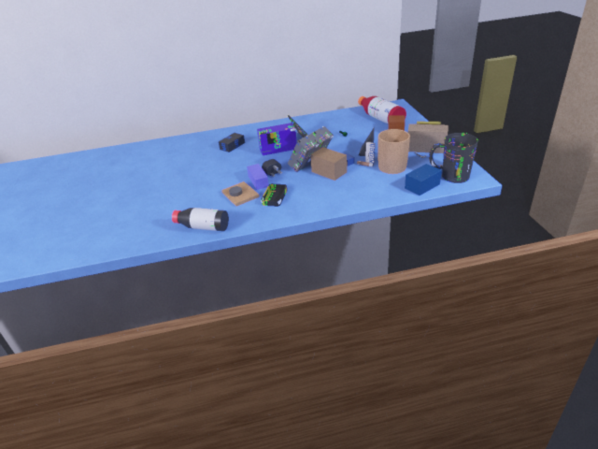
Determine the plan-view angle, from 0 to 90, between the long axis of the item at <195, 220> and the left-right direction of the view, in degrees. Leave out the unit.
14
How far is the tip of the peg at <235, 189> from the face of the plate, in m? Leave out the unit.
0.010
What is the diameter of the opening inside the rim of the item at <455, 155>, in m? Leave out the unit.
0.074
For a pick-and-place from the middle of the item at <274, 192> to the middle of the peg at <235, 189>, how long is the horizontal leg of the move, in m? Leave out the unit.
0.098
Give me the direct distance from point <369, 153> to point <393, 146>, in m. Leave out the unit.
0.099
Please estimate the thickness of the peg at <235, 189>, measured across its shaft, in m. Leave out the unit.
0.032
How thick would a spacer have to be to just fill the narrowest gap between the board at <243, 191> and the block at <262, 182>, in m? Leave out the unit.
0.011
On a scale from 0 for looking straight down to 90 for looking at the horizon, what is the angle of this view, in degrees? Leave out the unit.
54
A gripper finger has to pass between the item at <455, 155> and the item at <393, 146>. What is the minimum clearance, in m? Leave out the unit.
0.054
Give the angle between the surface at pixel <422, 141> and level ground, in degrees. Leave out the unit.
90
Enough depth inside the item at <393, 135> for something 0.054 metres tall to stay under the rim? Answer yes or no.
yes
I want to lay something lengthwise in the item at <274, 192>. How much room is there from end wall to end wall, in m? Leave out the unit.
0.074
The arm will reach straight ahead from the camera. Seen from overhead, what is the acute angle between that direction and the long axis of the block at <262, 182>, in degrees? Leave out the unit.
18
